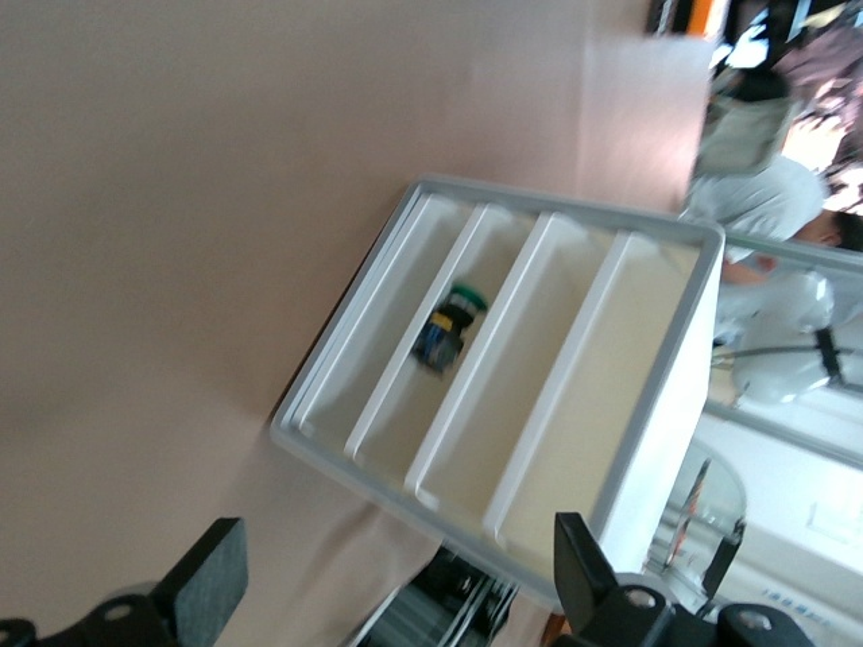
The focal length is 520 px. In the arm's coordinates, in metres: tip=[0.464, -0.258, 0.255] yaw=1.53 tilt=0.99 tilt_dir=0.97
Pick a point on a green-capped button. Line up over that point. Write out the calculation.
Green-capped button: pixel (445, 328)
Where the gripper would land: (61, 297)
Error right in the picture ≈ 0.227 m
Error up in the picture ≈ -0.092 m
Picture right, in the arm's axes = (cos(yaw), sin(yaw)) = (cos(1.53), sin(1.53)) = (0.041, 0.999)
Picture up, in the arm's axes = (-sin(yaw), cos(yaw)) = (-0.999, 0.041)
Move = error right · picture right + error up · picture up = 0.227 · (0.041, 0.999) + (-0.092) · (-0.999, 0.041) = (0.101, 0.223) m
Target = tip + move = (0.464, -0.258) + (0.101, 0.223) = (0.565, -0.035) m
Distance to move = √(0.101² + 0.223²) = 0.245 m
Lined up before moving (within 0.02 m)? 0.245 ≥ 0.02, so no
